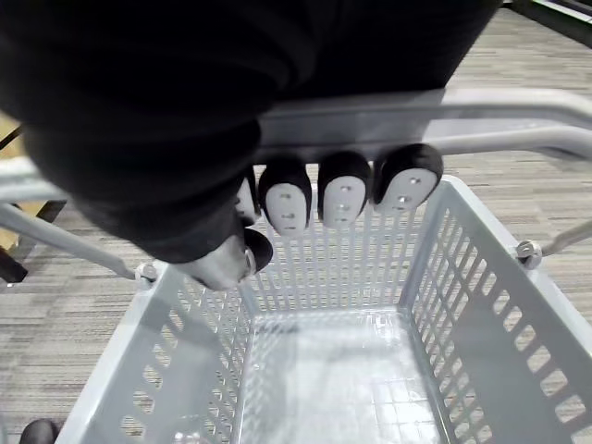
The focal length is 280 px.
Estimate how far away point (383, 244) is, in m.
0.319
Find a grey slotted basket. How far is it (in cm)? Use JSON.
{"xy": [401, 327], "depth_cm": 36.7}
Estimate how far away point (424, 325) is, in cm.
34.7
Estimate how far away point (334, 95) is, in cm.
6.9
